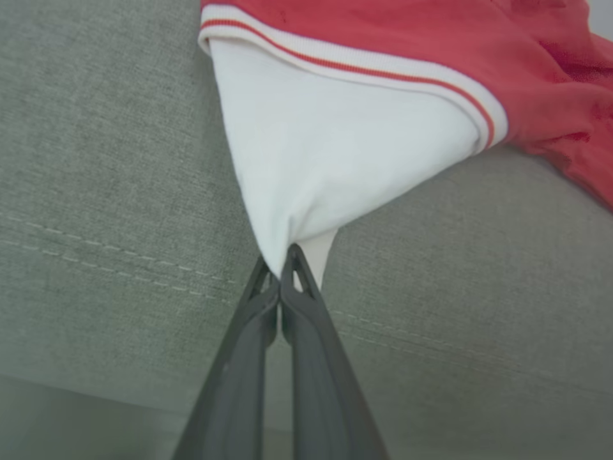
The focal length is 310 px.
Camera-to-point at (522, 202) range? Report lengths in mm. Answer: 189
Which of these is closer to the viewer: the point at (599, 368) or the point at (174, 312)? Answer: point at (174, 312)
Estimate, in the real 3D scene, the distance from the point at (248, 252) to the point at (174, 312). Report lengths in mm. Answer: 38
i need the depth for the point at (22, 59)
Report lengths in mm. Answer: 103
Can you tell how far the point at (248, 252) is from the camera? Report lengths in mm. Answer: 126
I'd like the distance from the camera to the point at (473, 96). Report lengths in mm. Answer: 140
Estimate the real-world distance between the point at (358, 275) and the point at (522, 202). Report lengths in mm. Answer: 118
